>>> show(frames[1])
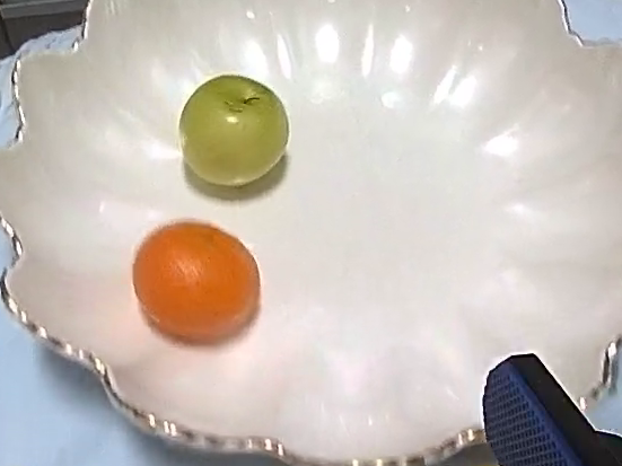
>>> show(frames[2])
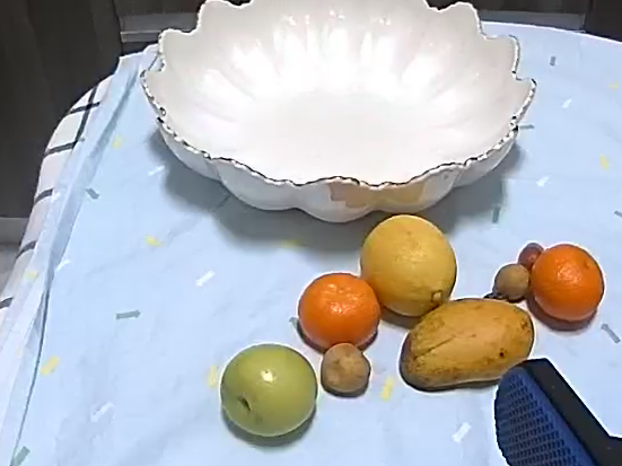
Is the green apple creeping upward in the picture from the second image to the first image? Yes
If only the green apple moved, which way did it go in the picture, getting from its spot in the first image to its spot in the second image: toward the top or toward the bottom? Toward the bottom
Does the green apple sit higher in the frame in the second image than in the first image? No
